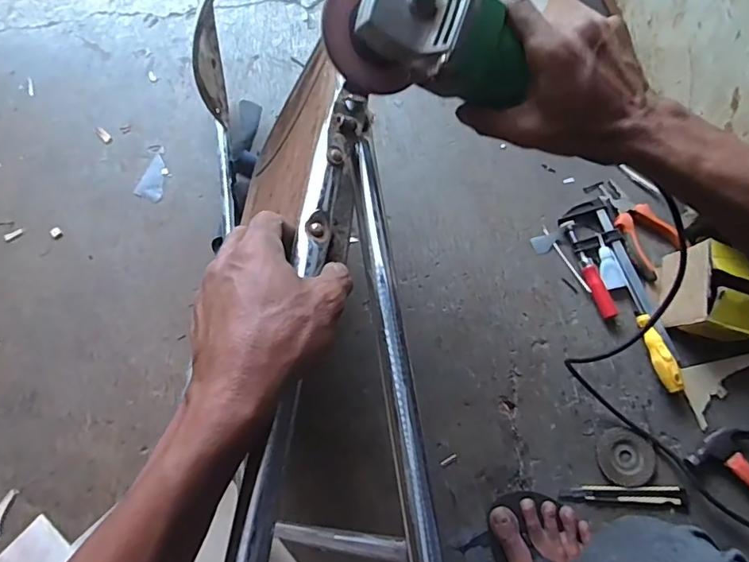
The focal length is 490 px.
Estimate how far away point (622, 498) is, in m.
0.63
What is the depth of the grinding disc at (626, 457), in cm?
65.4
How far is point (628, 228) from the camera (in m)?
0.73
